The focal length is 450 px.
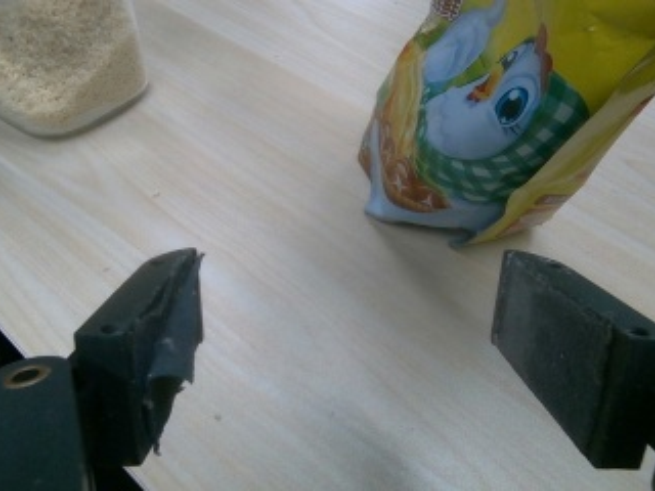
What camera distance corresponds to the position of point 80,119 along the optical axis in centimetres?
20.6

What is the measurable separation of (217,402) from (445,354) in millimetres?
80

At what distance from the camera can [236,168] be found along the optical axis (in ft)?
0.672

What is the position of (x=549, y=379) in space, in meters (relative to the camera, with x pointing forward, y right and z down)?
(0.081, 0.040, 0.024)

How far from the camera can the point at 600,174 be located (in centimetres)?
22.3

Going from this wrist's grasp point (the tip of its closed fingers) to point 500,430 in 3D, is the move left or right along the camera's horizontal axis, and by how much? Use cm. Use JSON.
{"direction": "right", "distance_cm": 5.2}

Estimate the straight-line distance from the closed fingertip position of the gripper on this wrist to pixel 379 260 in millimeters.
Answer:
70

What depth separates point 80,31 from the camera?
7.37 inches

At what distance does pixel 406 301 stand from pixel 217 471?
8.7 centimetres

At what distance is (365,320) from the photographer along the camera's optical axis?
6.48 inches

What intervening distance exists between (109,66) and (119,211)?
7.4cm

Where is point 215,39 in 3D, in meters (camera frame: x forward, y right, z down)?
(0.269, -0.069, -0.126)

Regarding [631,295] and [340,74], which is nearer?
[631,295]

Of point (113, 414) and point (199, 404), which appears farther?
point (199, 404)

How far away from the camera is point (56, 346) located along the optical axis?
0.148 m

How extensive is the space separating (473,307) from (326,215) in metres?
0.070

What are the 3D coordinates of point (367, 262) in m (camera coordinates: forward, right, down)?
(0.180, 0.016, 0.007)

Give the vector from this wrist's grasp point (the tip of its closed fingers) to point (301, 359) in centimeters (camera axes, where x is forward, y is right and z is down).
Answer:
(4.1, -1.2, 3.3)

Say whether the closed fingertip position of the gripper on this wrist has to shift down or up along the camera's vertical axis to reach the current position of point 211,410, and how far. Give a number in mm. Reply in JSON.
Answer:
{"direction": "down", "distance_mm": 46}

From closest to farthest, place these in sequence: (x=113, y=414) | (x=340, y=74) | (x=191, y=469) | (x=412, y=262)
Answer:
(x=113, y=414), (x=191, y=469), (x=412, y=262), (x=340, y=74)

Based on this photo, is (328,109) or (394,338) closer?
(394,338)

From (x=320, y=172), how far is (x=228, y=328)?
87mm

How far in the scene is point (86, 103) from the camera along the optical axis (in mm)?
205

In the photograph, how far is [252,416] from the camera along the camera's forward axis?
14.0 centimetres

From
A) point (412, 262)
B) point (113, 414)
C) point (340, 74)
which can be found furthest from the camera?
point (340, 74)

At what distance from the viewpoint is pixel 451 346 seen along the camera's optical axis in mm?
161

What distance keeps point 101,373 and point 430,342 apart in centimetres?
12.7
